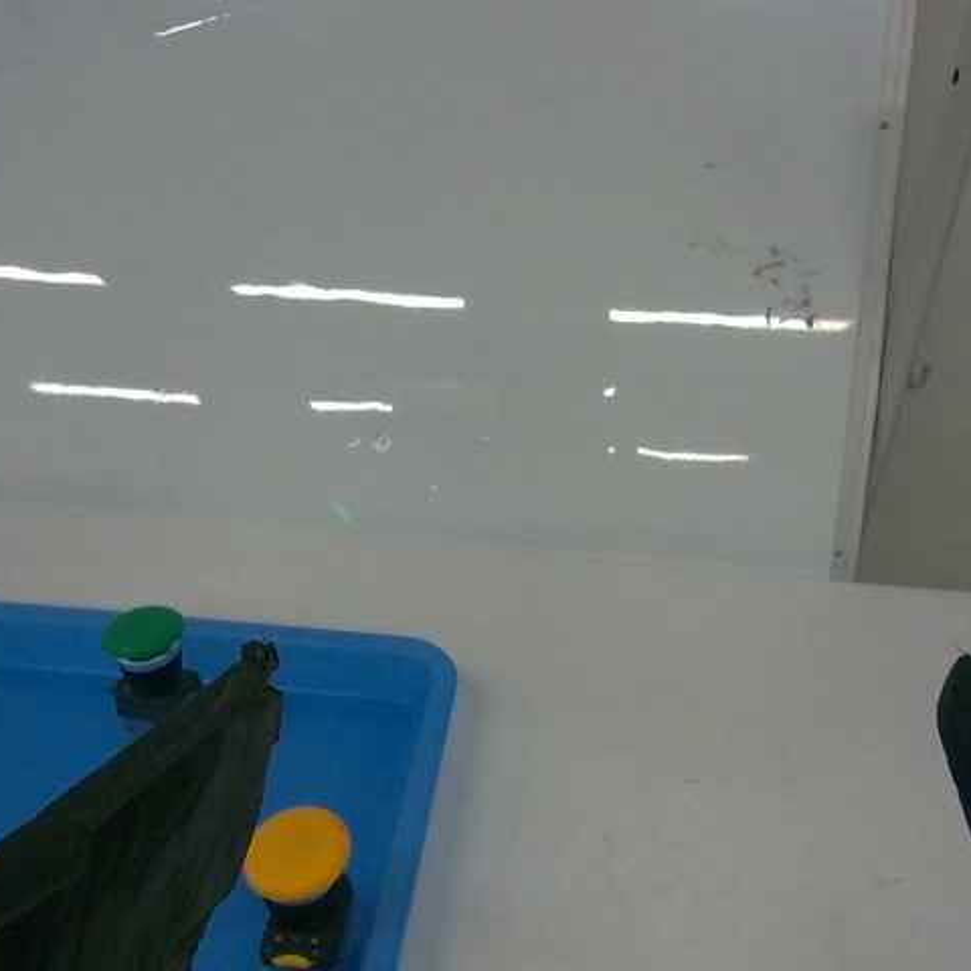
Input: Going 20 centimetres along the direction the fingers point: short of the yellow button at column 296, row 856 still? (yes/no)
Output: no
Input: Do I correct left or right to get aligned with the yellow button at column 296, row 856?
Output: left
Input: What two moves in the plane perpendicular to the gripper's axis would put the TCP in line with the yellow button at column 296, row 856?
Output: 9.8 centimetres to the left / 18.9 centimetres down
